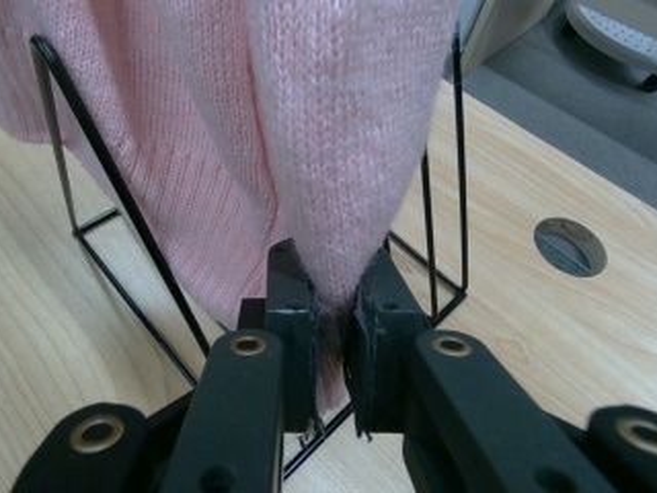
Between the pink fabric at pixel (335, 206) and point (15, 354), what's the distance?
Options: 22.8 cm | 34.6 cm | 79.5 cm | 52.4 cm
22.8 cm
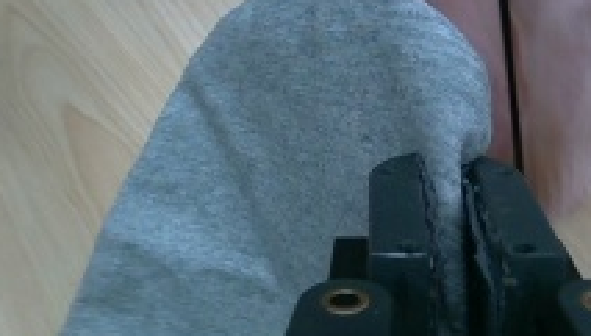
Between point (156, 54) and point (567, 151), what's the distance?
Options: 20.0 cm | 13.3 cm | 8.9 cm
20.0 cm
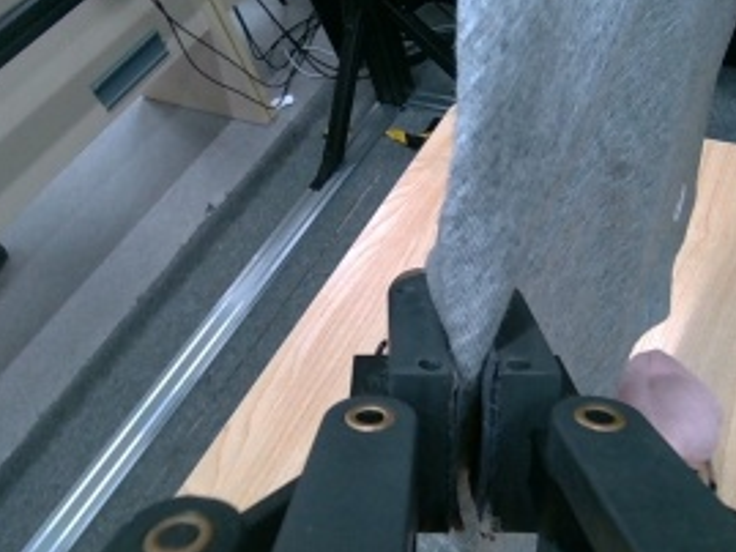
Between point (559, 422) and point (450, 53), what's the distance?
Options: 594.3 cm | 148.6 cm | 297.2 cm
148.6 cm
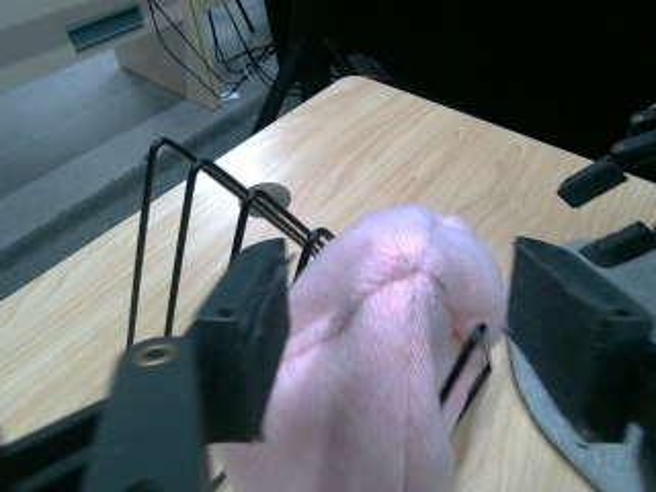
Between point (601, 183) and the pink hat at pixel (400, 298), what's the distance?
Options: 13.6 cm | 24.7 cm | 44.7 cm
24.7 cm
